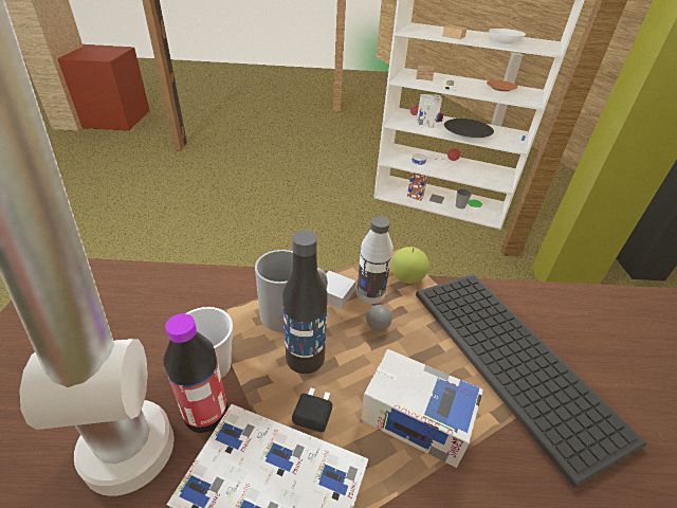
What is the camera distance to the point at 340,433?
546 mm

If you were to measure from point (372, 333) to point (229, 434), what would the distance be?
10.57 inches

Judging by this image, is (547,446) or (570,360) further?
(570,360)

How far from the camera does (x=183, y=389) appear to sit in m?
0.476

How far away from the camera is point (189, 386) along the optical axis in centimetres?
47.2

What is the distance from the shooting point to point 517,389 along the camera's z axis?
0.590 m

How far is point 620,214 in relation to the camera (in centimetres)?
169.2

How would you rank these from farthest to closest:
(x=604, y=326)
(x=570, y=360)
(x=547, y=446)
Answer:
(x=604, y=326) > (x=570, y=360) > (x=547, y=446)

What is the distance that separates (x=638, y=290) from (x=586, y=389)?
322 millimetres

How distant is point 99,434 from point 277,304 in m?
0.279

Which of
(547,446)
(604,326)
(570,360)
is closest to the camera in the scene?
(547,446)

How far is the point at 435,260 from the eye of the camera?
6.846 ft

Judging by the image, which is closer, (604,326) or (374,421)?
(374,421)

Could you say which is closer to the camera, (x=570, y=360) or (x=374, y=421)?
(x=374, y=421)

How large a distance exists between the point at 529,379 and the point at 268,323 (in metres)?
0.406

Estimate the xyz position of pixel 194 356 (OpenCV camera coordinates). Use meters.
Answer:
(-0.160, 0.113, 0.457)

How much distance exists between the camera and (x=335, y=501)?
0.471 metres

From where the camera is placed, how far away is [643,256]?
1.975 metres

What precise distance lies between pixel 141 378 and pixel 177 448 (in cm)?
13.5

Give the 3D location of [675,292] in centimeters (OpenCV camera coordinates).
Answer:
(65.0, 7.5, 79.5)

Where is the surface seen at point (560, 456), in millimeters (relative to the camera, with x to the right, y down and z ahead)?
(280, 256, 521)

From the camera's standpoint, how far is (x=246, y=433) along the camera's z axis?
527 mm

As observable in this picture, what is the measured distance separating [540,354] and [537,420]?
0.123m
